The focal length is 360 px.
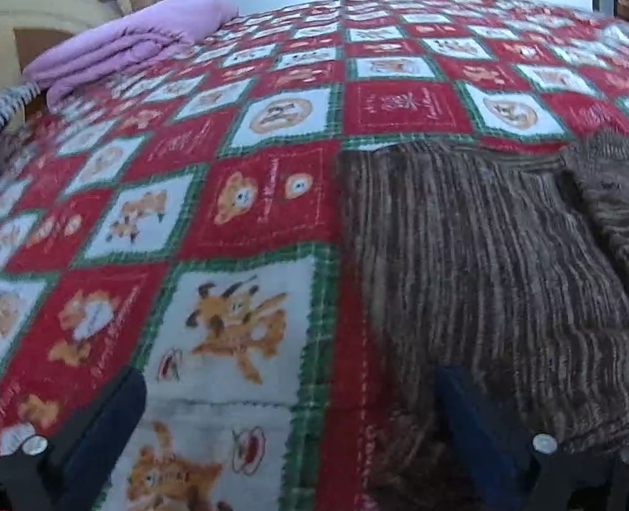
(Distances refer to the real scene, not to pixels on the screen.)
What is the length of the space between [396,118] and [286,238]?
13.5cm

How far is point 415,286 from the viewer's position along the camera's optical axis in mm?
137

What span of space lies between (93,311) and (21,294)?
0.09 metres

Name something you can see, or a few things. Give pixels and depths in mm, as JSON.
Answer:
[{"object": "brown sweater", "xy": [501, 268], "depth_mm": 134}, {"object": "red checked bedspread", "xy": [239, 198], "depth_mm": 212}]

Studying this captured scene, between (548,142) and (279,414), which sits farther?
(548,142)

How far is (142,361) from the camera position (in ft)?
0.47

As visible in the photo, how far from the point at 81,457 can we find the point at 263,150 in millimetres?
222

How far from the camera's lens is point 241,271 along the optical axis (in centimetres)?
17.0

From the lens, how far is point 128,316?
0.16 meters

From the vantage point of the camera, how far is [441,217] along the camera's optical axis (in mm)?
158

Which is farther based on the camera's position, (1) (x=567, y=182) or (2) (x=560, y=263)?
(1) (x=567, y=182)

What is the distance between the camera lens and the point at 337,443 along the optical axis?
0.10 m

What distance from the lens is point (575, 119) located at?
0.758ft

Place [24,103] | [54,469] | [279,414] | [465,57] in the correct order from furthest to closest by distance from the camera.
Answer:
[24,103]
[465,57]
[279,414]
[54,469]

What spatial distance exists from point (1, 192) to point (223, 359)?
490mm

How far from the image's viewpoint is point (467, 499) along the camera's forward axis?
0.08 m

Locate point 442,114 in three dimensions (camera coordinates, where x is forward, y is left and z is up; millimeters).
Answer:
(242, -98, 106)

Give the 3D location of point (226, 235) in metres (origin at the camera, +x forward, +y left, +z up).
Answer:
(0.193, 0.049, 0.011)
